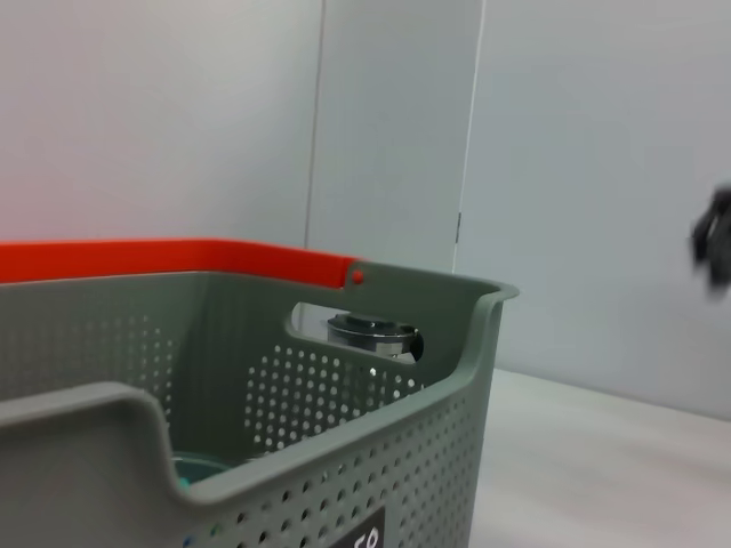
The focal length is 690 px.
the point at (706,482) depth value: 64.2cm.
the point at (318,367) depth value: 49.4cm.
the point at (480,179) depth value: 97.9cm.
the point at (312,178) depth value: 67.9cm.
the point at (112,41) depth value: 47.0cm.
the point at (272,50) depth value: 60.3cm.
